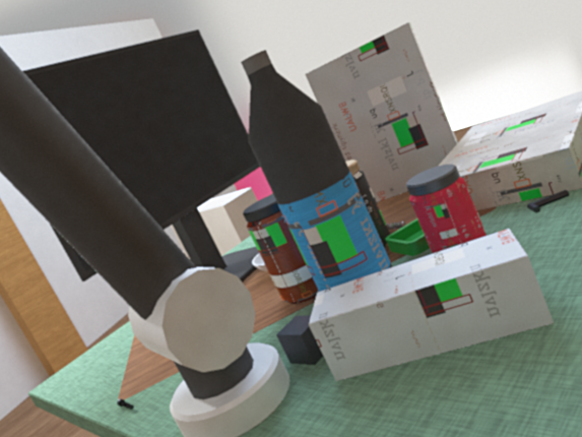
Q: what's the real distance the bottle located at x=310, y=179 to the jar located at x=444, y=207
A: Somewhere around 176 mm.
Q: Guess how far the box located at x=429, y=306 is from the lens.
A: Roughly 455 mm from the viewpoint.
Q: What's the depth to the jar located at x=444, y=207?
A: Roughly 615 mm.
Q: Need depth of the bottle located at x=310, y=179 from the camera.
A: Somewhere near 540 mm.
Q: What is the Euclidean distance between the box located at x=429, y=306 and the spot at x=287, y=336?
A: That's roughly 159 mm.
